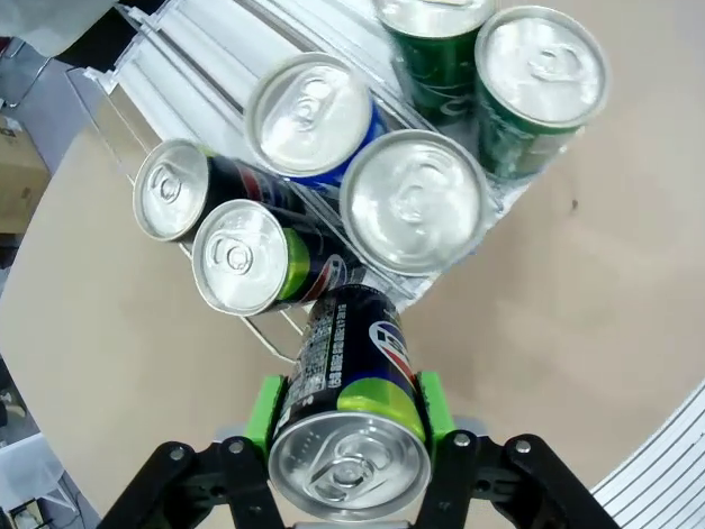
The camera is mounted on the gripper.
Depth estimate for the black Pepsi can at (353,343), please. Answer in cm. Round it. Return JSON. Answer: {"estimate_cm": 14}
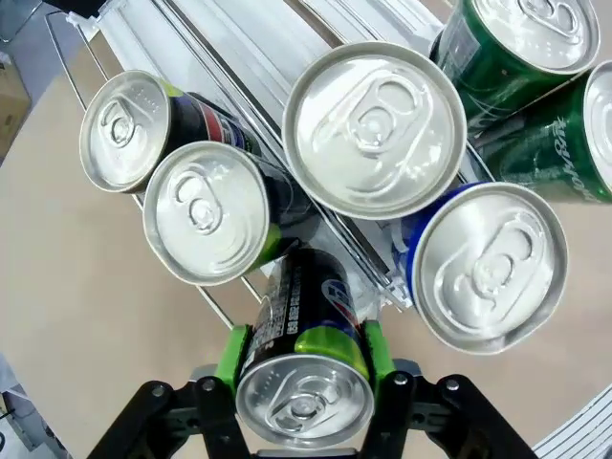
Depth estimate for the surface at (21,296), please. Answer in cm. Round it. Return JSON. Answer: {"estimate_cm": 31}
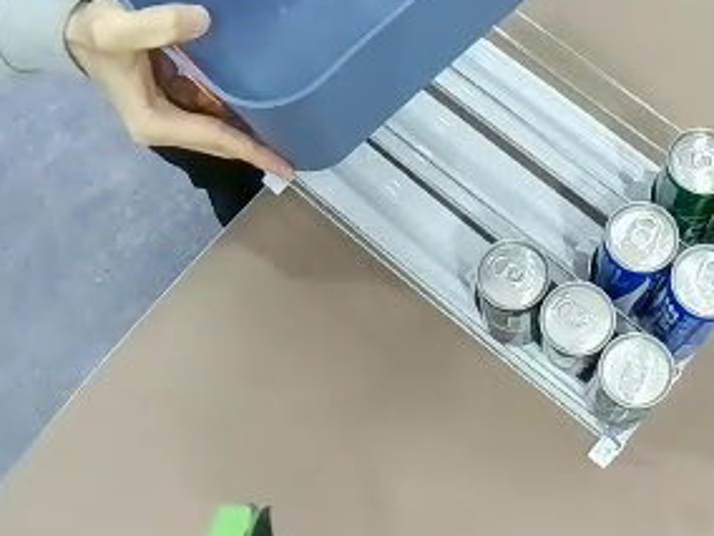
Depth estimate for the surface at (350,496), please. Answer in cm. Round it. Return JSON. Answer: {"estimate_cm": 71}
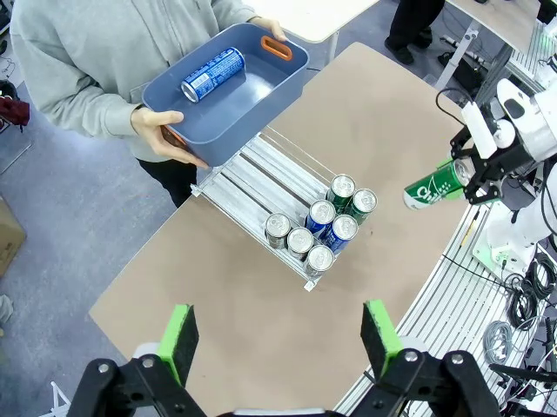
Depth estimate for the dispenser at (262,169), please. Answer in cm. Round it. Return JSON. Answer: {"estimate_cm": 80}
